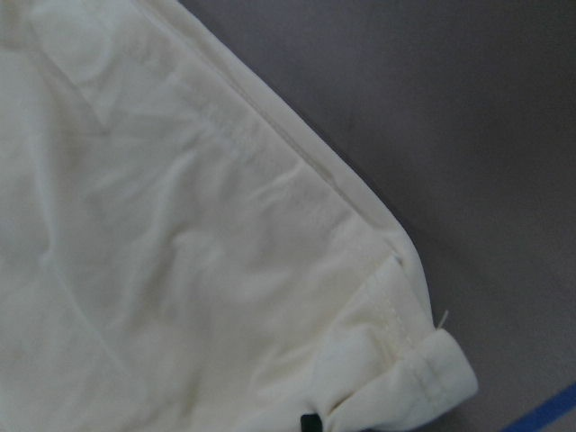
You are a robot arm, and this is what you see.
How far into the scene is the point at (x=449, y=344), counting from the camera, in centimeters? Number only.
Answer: 16.3
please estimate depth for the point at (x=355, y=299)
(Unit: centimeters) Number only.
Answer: 19.2
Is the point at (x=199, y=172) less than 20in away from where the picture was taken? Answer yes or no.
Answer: Yes.
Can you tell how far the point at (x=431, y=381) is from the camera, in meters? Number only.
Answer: 0.161
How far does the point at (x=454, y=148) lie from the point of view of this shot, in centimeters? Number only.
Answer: 21.2
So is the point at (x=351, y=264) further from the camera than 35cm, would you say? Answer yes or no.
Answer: No.
